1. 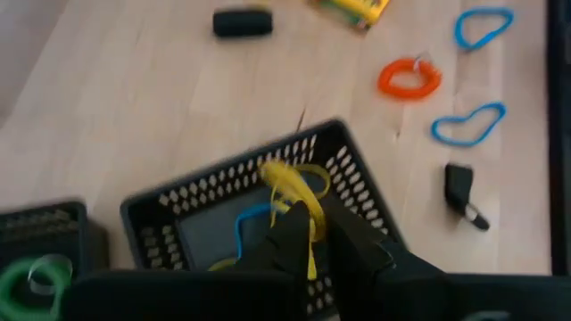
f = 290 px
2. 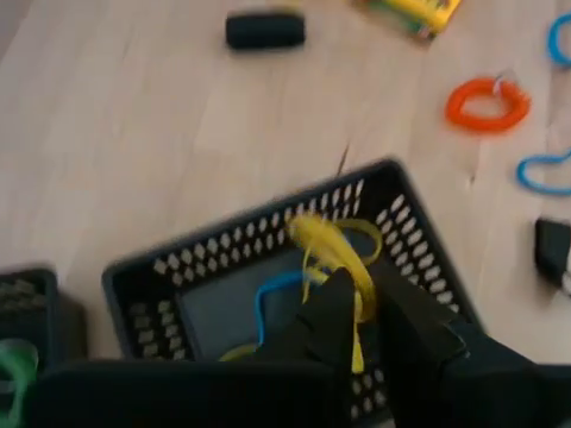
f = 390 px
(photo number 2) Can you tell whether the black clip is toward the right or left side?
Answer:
right
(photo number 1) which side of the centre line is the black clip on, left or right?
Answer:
right
